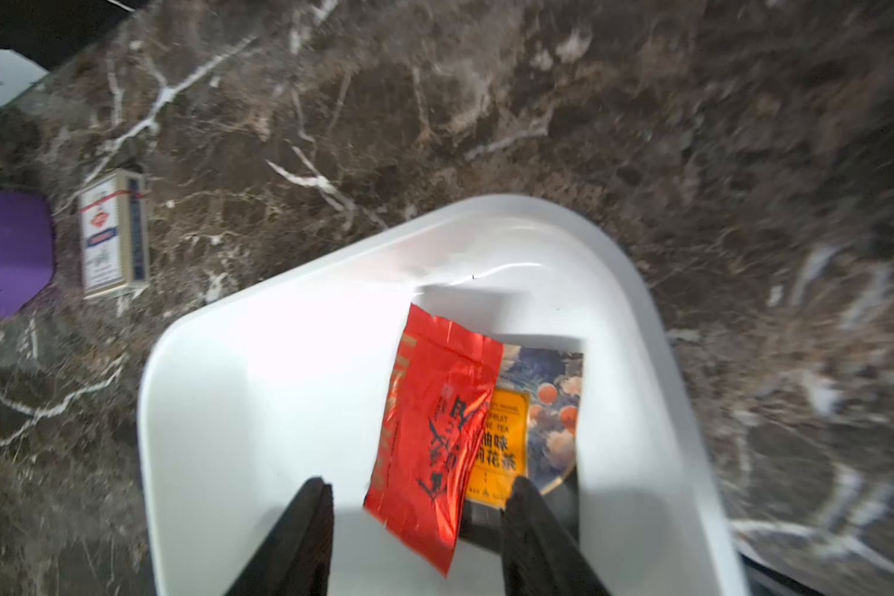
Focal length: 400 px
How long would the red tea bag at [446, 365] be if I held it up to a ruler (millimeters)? around 102 millimeters
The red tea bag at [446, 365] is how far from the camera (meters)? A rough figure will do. around 0.18 meters
